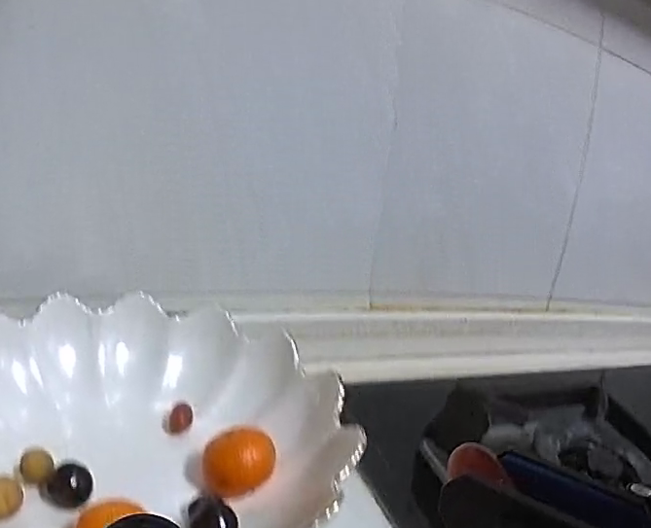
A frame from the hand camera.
With point [234, 502] set to zero depth, point [541, 149] sits at 26 centimetres.
